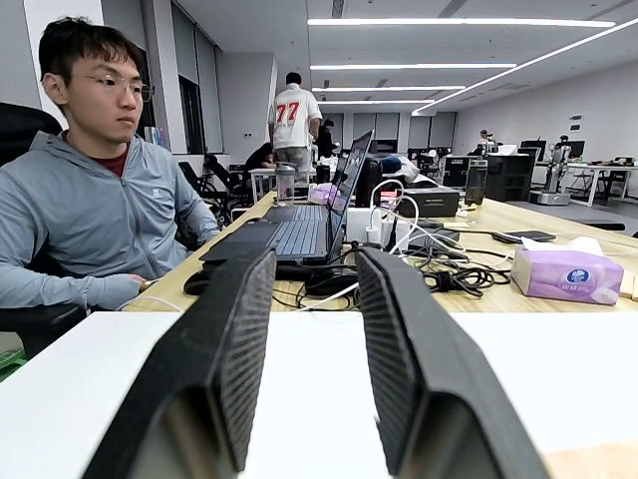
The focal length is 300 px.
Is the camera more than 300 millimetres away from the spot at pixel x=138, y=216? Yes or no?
Yes.

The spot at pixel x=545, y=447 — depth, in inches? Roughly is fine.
From the viewpoint of this photo, the spot at pixel x=545, y=447 is 10 inches away.

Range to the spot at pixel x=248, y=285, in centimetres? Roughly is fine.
The spot at pixel x=248, y=285 has a depth from the camera of 7 centimetres.

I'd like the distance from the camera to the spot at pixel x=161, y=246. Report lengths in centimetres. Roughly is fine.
From where the picture was taken, the spot at pixel x=161, y=246 is about 83 centimetres away.

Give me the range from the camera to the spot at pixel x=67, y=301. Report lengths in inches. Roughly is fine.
The range from the camera to the spot at pixel x=67, y=301 is 22 inches.

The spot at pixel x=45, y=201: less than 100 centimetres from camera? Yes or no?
Yes.

